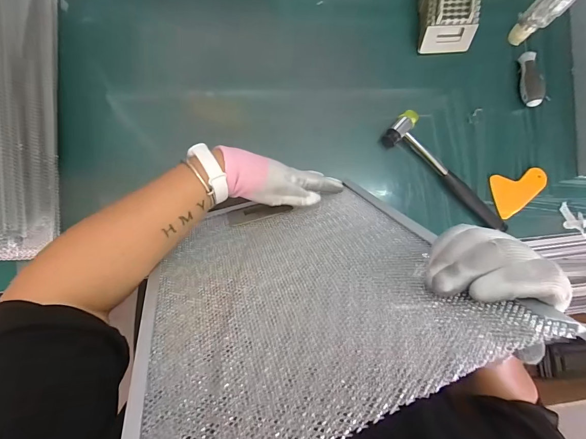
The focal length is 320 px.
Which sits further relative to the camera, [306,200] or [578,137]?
[578,137]

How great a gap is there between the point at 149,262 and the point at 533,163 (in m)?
0.713

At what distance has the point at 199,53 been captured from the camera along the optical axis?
2.303 feet

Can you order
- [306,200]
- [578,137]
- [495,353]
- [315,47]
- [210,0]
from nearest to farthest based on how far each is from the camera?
[495,353], [306,200], [578,137], [210,0], [315,47]

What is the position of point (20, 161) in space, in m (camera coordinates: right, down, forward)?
(-0.306, -0.064, 0.360)

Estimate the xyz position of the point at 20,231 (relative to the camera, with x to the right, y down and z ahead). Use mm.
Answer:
(-298, 13, 350)

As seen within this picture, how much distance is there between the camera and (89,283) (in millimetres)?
283

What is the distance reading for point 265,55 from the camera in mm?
743

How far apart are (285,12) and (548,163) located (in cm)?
60.0

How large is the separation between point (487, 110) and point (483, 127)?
3.7 centimetres

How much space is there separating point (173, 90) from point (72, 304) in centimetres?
57.8

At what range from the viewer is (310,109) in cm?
82.6

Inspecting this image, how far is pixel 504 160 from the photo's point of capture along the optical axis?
709 mm

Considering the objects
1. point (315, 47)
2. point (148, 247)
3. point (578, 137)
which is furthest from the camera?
point (315, 47)

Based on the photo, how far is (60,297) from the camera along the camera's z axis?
268 mm

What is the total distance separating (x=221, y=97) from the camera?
2.543ft

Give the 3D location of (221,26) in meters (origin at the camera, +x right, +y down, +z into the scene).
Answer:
(-0.150, -0.401, 0.680)

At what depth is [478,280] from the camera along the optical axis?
0.221m

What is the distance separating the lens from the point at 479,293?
0.219 metres

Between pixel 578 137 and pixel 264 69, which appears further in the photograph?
pixel 264 69

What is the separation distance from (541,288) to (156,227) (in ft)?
1.032

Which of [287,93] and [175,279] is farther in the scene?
[287,93]

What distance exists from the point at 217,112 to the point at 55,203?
46.4 cm
